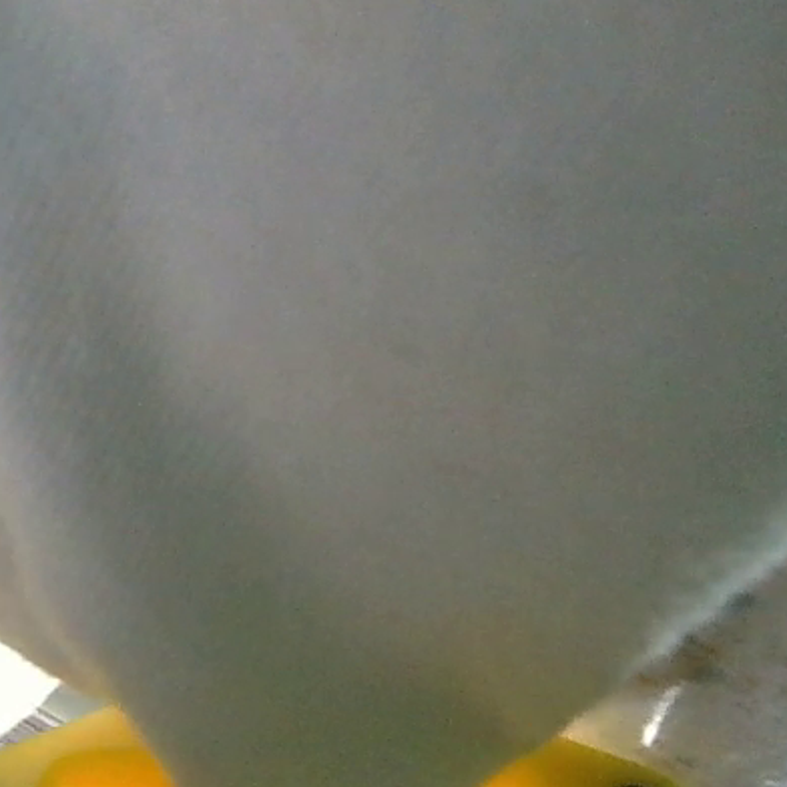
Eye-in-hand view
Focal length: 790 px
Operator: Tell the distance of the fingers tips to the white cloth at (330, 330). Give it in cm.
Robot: 5.5 cm in a straight line.
